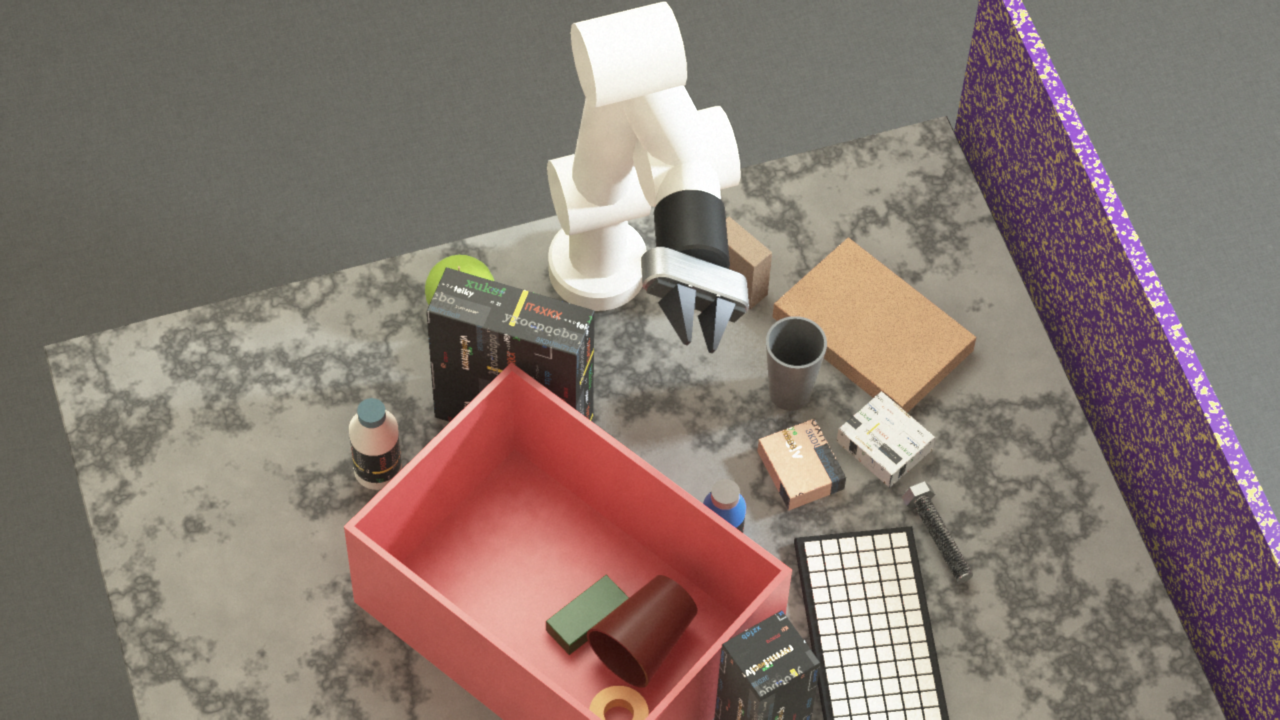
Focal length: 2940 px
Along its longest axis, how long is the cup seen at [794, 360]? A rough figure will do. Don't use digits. eleven centimetres
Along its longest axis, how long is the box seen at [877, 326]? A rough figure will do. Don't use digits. twenty centimetres
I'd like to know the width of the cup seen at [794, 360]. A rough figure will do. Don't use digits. six centimetres
